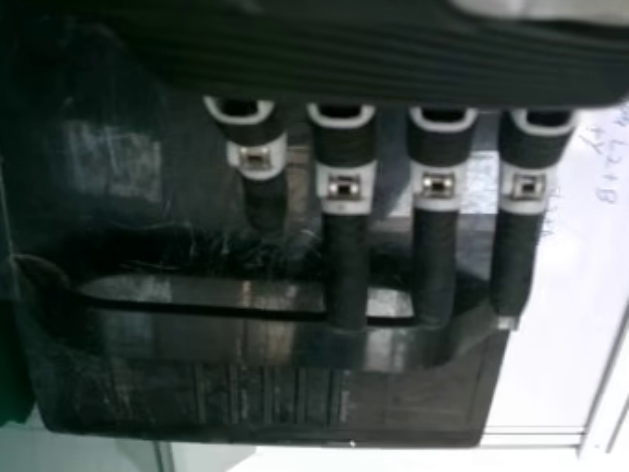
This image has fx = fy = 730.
Prompt: Work order: replace hinge pins, quantity 23 pcs, storage bay 8
How many hinge pins does the work order call for?
Response: 23 pcs

Prompt: Compared with pixel column 25, row 214, is pixel column 438, row 394 farther from the camera?
Response: yes

Prompt: Distance of pixel column 60, row 240 from the lens in centimetres? Tell me briefly.
Response: Pixel column 60, row 240 sits about 31 cm away.

Prompt: I'd like the distance from the camera to pixel column 173, row 458. Answer in centimetres. Tell me briefly.
Response: It's 80 cm away.

Prompt: What does this picture show?
Response: It shows the dark, segmented fingers of a robotic hand in front of a shiny black object with a long handle-like opening.

Prompt: Pixel column 221, row 368 is further than the handle located at column 177, row 333 by how much in centimetres? Tell me briefly.
Response: It's 7 cm farther away.

Prompt: Describe the whole scene.
Response: Four jointed robotic fingers hang down from the top of the view, in front of a glossy, scuffed black object with a long slot near its lower part. To the right is a pale surface with some faint handwriting on it. The area along the bottom is bright and washed out.

Prompt: What colour are the joint pieces that separate the dark sections of the fingers?
Response: The joint pieces are white.

Prompt: What is the name for a straight line that touches a circle at exactly one point?
Response: It is called a tangent.

